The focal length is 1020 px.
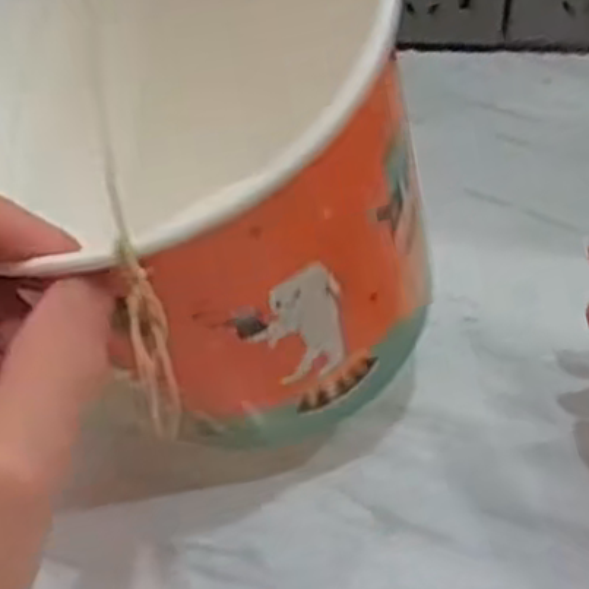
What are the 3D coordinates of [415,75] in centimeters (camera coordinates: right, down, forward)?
(7.2, -13.0, 60.5)

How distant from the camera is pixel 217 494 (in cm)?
38.4

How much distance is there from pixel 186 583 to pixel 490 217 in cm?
24.2

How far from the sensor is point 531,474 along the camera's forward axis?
15.29 inches

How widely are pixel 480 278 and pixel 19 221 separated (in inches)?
10.30

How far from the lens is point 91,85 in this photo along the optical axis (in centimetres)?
38.6

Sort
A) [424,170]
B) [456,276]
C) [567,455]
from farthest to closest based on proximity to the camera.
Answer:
[424,170] > [456,276] > [567,455]

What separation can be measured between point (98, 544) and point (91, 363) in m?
0.14

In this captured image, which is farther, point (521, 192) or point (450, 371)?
point (521, 192)

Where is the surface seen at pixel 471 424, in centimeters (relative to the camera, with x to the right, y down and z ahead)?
(7.2, 5.3, 40.9)

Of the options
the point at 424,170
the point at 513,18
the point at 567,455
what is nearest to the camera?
the point at 567,455

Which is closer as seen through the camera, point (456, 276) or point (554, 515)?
point (554, 515)

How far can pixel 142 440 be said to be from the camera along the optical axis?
0.40 metres

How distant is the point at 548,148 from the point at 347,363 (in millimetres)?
261

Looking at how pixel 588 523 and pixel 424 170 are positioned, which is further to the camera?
pixel 424 170

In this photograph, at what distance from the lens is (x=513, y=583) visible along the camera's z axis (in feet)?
1.16

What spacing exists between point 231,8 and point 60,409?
208 mm

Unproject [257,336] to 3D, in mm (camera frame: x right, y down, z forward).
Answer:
(-11, 13, 307)

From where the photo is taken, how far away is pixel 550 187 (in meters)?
0.52

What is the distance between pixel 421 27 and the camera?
2.018 ft

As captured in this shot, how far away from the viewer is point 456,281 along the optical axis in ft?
1.54

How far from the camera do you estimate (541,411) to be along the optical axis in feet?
1.35

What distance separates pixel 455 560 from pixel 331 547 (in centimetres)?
4.5
